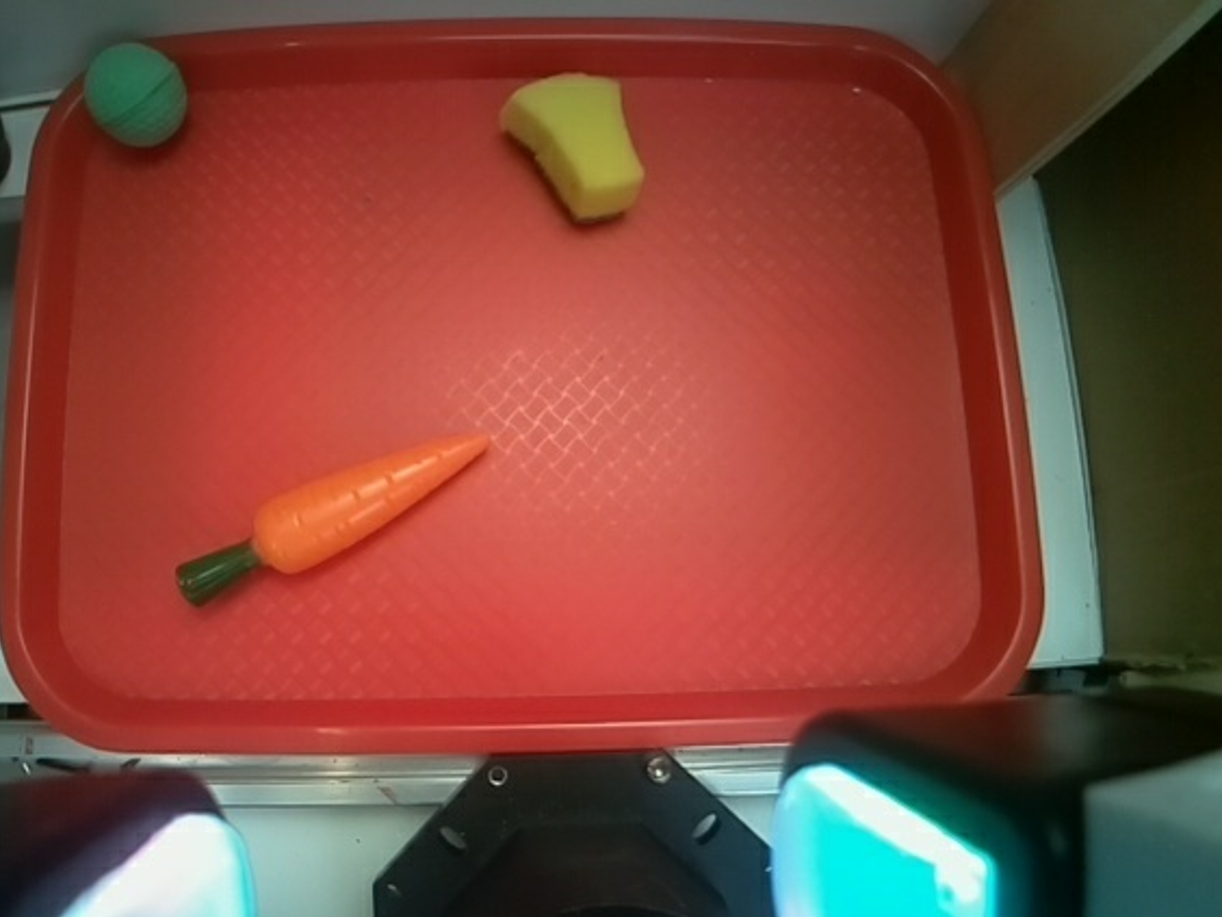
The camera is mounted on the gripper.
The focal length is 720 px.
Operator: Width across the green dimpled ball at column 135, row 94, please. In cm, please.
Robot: I'd say 4.3 cm.
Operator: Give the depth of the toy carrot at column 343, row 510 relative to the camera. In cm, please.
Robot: Roughly 27.4 cm from the viewpoint.
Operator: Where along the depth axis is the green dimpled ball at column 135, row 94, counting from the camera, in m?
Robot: It's about 0.277 m away.
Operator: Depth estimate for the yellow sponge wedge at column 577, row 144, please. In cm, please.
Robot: Roughly 28.6 cm from the viewpoint.
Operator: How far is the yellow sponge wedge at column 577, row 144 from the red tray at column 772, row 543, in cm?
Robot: It comes to 18.2 cm.
